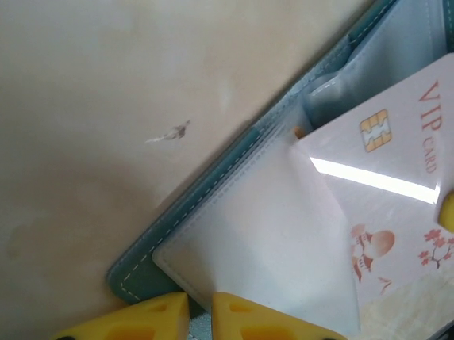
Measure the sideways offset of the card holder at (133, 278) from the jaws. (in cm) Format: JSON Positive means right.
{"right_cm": -1.7}
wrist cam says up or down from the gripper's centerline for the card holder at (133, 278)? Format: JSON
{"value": "up"}
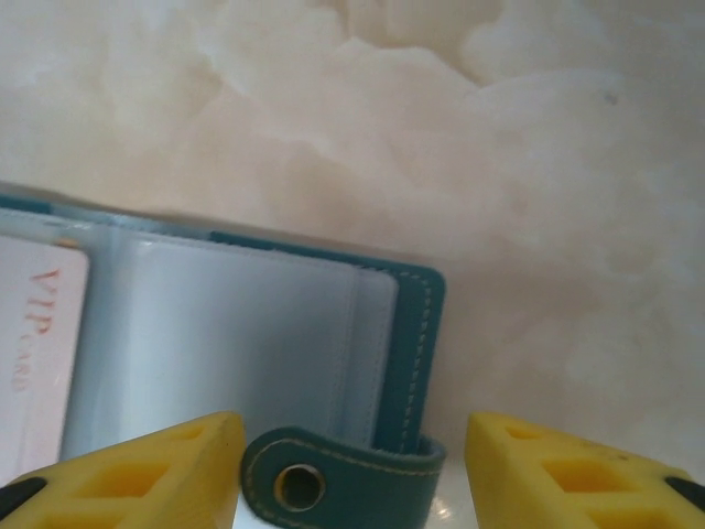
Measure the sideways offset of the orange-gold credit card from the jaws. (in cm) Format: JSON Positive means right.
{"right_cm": -8.2}
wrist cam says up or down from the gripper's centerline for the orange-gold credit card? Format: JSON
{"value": "up"}
